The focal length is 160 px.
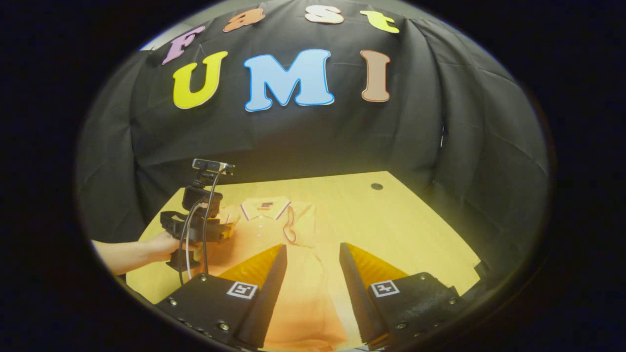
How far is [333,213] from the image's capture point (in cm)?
48.7

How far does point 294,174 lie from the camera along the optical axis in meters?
0.70

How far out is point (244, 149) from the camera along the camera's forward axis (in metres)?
0.61

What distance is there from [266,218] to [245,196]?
189 millimetres

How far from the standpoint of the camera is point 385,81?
518 mm

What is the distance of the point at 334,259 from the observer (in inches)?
12.75

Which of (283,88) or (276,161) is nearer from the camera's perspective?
(283,88)

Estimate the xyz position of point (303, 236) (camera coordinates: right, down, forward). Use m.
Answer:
(-0.026, 0.180, 0.384)

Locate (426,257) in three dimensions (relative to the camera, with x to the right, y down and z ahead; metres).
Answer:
(0.301, 0.242, 0.278)

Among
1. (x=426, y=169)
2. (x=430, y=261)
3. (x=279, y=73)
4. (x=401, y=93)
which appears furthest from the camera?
(x=426, y=169)

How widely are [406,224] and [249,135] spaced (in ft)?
2.21

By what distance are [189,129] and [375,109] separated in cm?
82.9

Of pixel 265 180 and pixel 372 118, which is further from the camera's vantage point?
pixel 265 180

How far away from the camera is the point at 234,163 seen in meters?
0.63

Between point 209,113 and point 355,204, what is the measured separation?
708 millimetres

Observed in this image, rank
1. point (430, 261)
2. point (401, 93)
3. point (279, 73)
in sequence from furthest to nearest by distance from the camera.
point (401, 93) > point (279, 73) > point (430, 261)

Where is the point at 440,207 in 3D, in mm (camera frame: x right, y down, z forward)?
(623, 167, 563)

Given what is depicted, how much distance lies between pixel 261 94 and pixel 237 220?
524 mm

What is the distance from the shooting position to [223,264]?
0.923 ft

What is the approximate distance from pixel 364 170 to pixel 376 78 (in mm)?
500

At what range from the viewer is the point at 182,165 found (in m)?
0.58

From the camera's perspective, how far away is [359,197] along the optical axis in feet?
1.85
